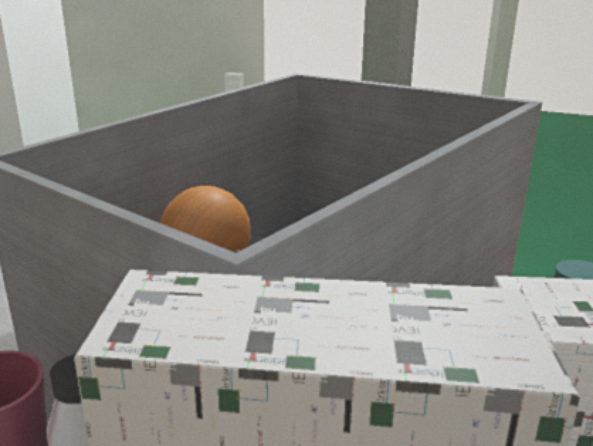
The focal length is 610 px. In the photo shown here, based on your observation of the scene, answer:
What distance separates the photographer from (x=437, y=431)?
21.1 centimetres

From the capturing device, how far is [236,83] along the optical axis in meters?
2.389

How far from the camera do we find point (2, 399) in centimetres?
41.5

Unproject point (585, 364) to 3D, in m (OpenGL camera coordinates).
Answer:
(0.140, -0.069, -0.327)

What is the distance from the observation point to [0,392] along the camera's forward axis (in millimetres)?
413

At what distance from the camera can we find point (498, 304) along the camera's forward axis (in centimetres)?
25.0

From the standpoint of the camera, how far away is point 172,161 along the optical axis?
571 mm

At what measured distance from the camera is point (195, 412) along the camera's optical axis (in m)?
0.216

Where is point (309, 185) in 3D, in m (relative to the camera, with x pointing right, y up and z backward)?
(0.014, 0.044, -0.730)

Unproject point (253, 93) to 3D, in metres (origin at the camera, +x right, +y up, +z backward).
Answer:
(-0.046, 0.135, -0.639)

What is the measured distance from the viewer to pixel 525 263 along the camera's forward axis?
2576 mm

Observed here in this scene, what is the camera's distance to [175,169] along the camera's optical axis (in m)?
0.577
